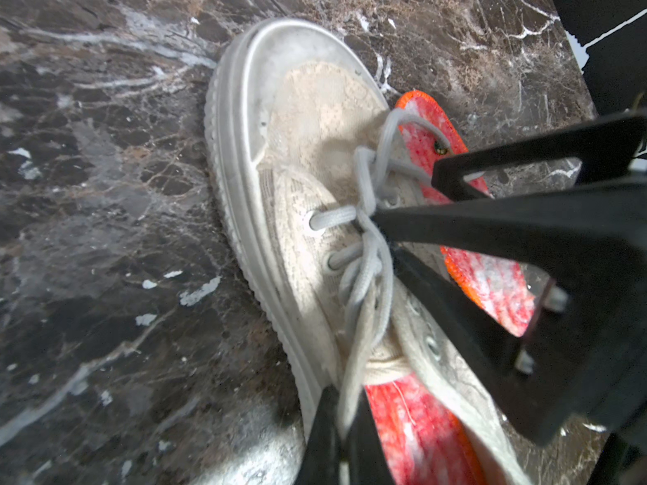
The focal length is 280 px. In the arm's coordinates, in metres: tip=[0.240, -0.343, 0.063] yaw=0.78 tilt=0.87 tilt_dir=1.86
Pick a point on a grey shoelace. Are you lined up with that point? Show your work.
Grey shoelace: at (371, 257)
Where the gripper would land if it went straight down: (290, 376)
Gap right in the image ≈ 0.003 m
Gap up in the image ≈ 0.043 m
Image right, in the arm's axes = (cos(yaw), sin(yaw)) = (cos(0.78), sin(0.78)) = (0.711, 0.703)
Image up, in the arm's axes = (-sin(yaw), cos(yaw)) = (-0.703, 0.711)
Move = gap right * image right + gap up * image up = 0.003 * (0.711, 0.703) + 0.043 * (-0.703, 0.711) = (-0.028, 0.033) m
Target = tip + move = (0.240, -0.343) + (-0.028, 0.033) = (0.212, -0.310) m
Distance to move = sqrt((-0.028)^2 + 0.033^2) = 0.043 m
Lined up (within 0.02 m)? 0.043 >= 0.02, so no
